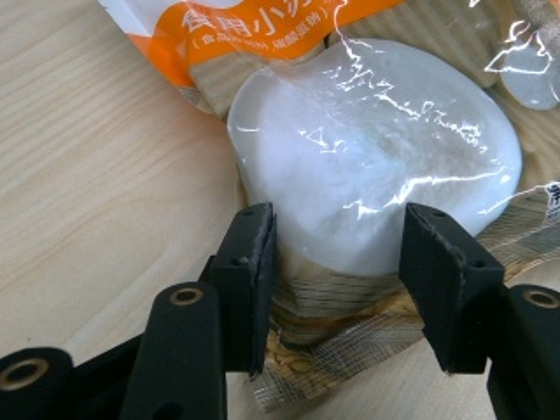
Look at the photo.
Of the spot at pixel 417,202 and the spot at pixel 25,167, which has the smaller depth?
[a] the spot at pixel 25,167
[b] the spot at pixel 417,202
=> [b] the spot at pixel 417,202
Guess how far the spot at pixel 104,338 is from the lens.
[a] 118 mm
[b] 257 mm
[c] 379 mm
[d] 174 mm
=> [a] 118 mm
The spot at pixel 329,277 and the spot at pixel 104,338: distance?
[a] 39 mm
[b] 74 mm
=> [b] 74 mm
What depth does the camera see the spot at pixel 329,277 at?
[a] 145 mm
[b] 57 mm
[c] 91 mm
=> [c] 91 mm
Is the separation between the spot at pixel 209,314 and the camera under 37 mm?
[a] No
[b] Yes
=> [a] No
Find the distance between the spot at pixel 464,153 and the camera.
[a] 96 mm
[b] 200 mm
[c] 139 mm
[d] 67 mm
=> [a] 96 mm
